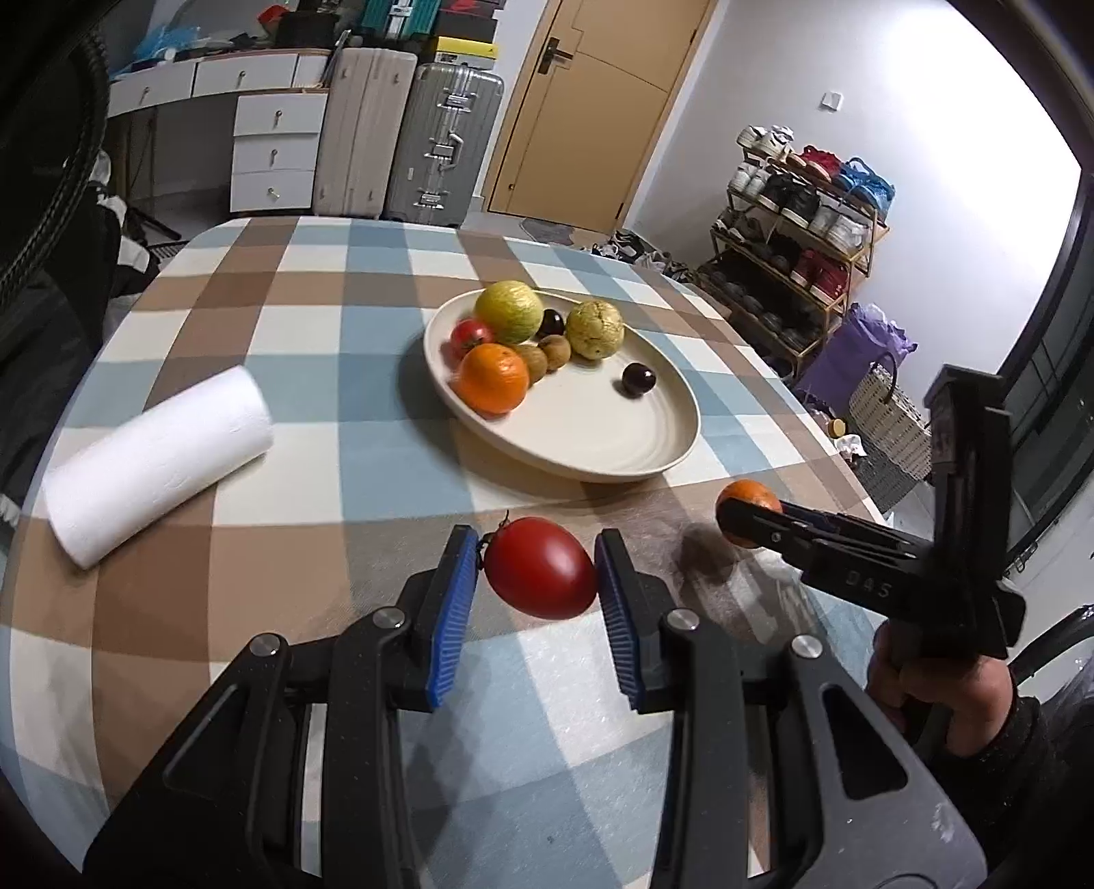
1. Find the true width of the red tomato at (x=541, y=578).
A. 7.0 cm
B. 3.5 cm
B
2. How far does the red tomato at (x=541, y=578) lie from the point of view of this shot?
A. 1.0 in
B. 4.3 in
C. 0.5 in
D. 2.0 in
B
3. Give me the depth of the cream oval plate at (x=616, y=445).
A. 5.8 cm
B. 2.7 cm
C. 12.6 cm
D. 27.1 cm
D
